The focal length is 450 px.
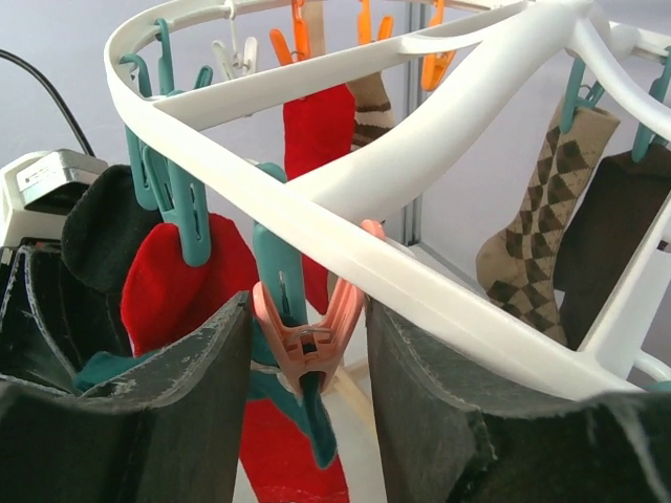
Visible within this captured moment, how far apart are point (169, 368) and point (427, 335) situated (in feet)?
0.185

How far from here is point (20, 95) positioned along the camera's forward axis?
0.601 metres

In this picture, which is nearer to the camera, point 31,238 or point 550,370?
point 550,370

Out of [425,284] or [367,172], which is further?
[367,172]

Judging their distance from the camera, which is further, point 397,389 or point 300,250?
point 300,250

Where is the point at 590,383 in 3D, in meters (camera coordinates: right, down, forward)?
(0.058, 0.030, 0.106)

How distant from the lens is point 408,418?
3.05 inches

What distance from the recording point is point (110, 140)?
677 mm

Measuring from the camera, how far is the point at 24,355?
25.4cm

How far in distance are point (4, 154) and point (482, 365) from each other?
29.28 inches

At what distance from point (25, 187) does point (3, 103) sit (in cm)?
47.2

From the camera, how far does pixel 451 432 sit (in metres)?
0.055

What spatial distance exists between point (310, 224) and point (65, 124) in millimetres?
667

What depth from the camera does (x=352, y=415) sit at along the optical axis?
580 mm

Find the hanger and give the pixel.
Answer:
(454, 299)

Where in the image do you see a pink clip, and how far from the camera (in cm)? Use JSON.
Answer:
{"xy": [307, 347], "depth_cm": 14.4}

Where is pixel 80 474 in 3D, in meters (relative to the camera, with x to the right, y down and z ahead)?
(-0.023, 0.020, 0.040)

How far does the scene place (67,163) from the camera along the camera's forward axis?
0.254m

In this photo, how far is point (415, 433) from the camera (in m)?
0.072
